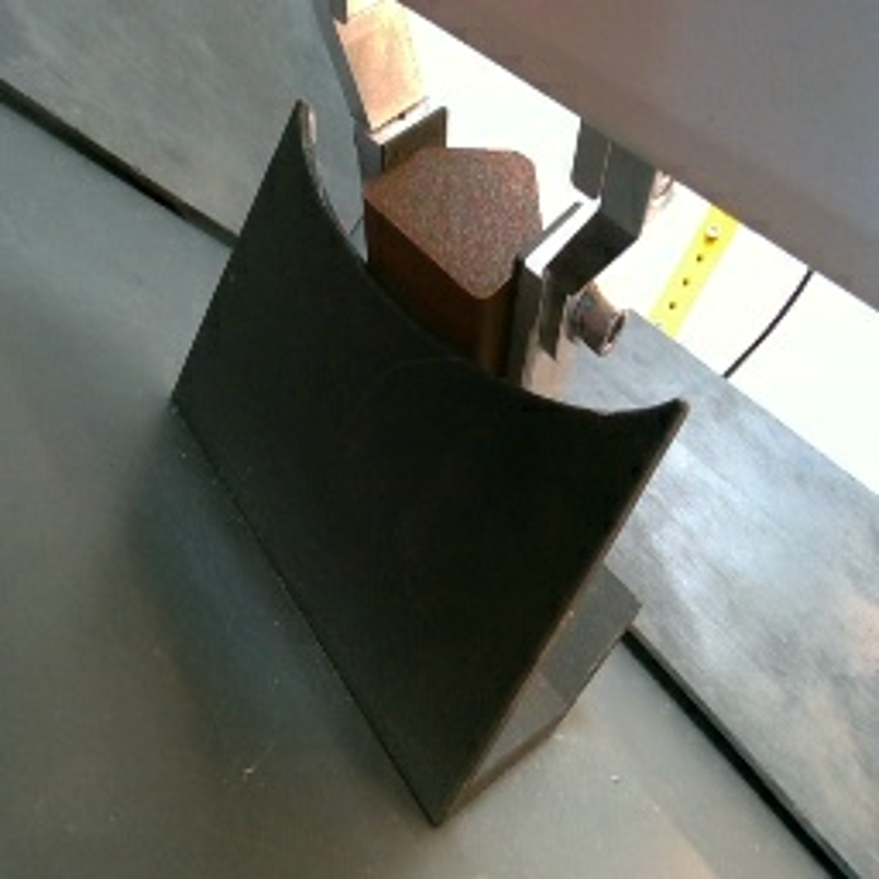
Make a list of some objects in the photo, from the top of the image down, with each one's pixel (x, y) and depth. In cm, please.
yellow perforated strip: [715, 231]; 48.1 cm
black metal bracket: [551, 341]; 10.9 cm
black metal bracket: [441, 527]; 11.0 cm

